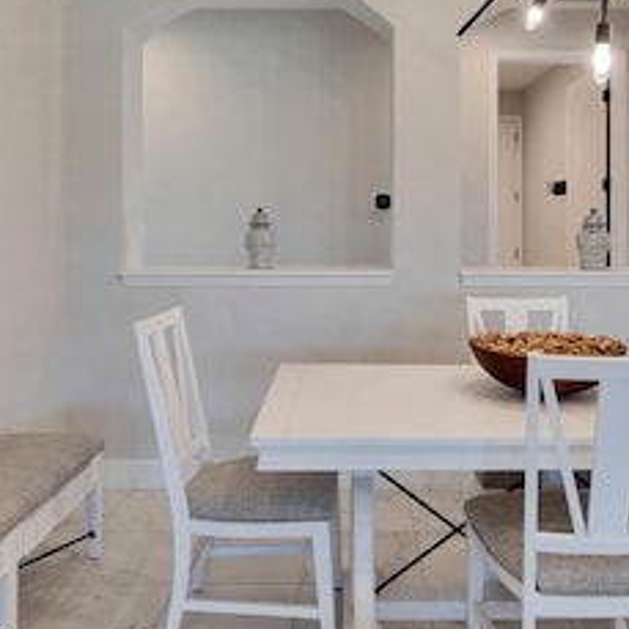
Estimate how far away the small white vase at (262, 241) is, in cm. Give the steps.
Endpoints: (260, 205), (260, 270)
Physical span ≈ 29.5 cm
Span in pixels = 270 - 205 = 65 px
Focal length ≈ 830 px
Depth = focal length * physical span / span in pixels = 830 * 29.5 / 65 = 376.7 cm
